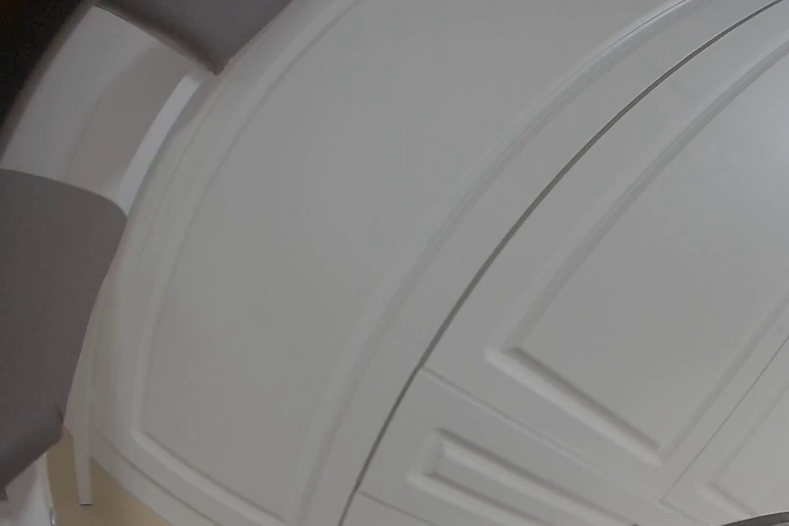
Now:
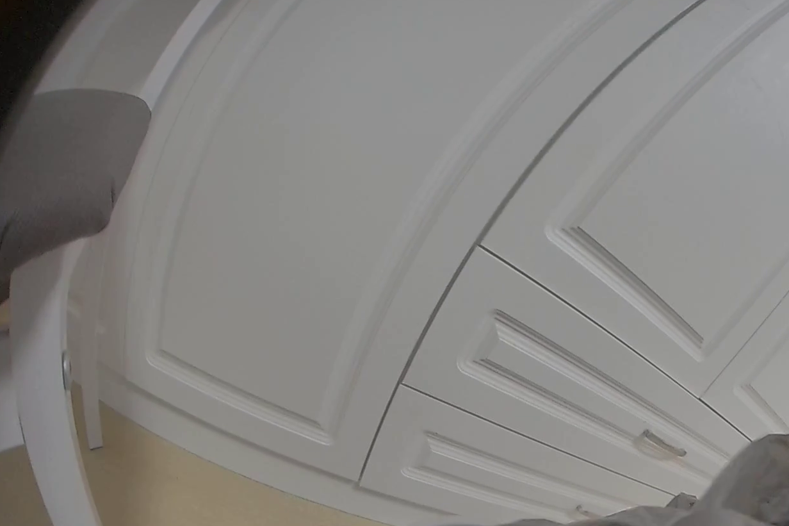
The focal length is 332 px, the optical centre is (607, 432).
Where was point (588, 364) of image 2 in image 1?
[537, 476]
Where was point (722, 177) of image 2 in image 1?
[669, 283]
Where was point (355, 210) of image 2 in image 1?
[308, 331]
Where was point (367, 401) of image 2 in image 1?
[327, 504]
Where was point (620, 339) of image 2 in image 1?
[569, 451]
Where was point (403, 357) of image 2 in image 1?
[358, 467]
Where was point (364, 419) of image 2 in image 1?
[325, 520]
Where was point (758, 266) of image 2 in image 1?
[714, 368]
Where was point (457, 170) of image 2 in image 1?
[399, 296]
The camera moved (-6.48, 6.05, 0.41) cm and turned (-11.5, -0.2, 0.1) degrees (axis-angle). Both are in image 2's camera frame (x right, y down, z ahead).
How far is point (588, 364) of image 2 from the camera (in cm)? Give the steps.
Match in image 1: (537, 476)
Lens distortion: small
Without the rotation = (537, 476) rotated by (11.5, 0.2, -0.1) degrees = (539, 409)
Shift in x = 539 - 588 = -49 px
Pixels from centre = 539 - 607 = -68 px
Depth = (focal length × move right - pixels from centre × move ahead) / shift = (332 × (-6.48) - (-68) × 0.41) / (-49) = (-2151.36 - (-27.88)) / (-49) = -2123.48 / (-49) = 43.3 cm
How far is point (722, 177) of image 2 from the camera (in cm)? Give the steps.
Match in image 1: (669, 283)
Lens distortion: too large to triangulate
Depth by eye ≈ 33.5 cm
